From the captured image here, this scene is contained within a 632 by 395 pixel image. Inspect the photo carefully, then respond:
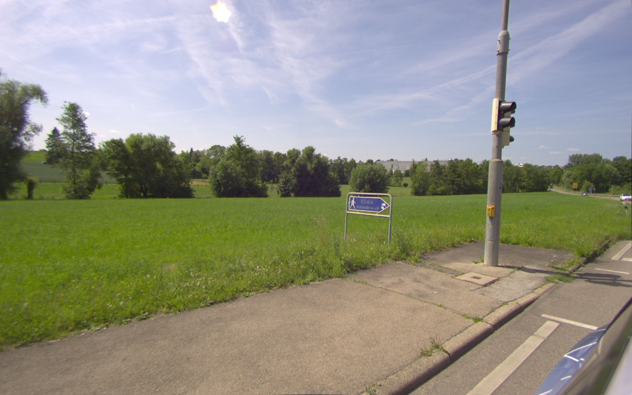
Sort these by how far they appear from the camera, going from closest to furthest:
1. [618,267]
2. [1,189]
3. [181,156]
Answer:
[618,267]
[1,189]
[181,156]

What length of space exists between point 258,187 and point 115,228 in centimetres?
6366

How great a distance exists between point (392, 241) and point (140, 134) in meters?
64.6

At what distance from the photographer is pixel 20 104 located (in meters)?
50.8

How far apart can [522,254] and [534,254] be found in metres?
0.32

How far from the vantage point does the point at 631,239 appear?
11021mm

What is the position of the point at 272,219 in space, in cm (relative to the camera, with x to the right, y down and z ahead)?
(-196, 121, 1622)

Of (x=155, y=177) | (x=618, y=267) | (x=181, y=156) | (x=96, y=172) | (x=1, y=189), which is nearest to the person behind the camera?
(x=618, y=267)

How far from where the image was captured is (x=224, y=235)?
35.8 feet

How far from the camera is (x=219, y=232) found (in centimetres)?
1167

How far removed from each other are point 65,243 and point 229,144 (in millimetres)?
67905

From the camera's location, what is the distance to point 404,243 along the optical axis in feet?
22.7

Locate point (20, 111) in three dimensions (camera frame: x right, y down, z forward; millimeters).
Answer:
(-44552, -12129, 50046)

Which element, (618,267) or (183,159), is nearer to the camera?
(618,267)

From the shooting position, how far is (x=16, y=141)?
50462 mm

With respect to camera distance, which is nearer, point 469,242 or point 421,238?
point 421,238

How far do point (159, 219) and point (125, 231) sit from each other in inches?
191

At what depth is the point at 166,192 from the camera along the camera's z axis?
64.3 metres

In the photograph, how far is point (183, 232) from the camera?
11.7 metres

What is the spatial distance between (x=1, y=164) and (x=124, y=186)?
1683cm

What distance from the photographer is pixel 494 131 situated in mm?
6101

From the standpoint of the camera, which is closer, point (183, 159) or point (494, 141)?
point (494, 141)

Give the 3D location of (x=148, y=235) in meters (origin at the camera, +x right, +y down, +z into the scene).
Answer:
(-5.26, 1.30, 10.53)
